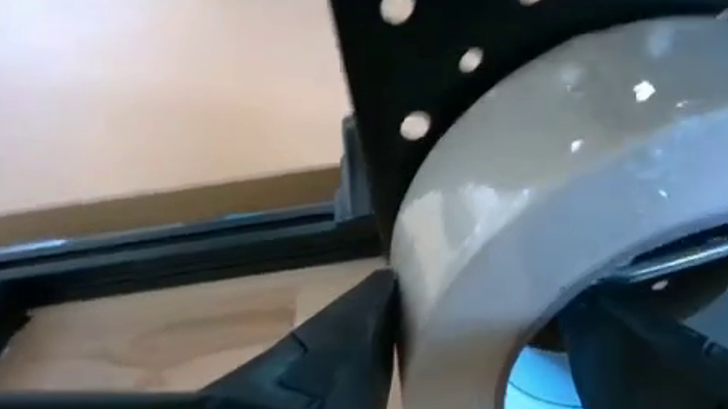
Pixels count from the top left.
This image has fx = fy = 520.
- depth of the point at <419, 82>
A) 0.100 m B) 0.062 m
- A
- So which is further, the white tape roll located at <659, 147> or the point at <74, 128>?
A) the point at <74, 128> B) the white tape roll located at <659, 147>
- A
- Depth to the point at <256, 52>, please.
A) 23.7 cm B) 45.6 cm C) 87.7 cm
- B
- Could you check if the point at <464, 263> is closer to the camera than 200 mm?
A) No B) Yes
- B
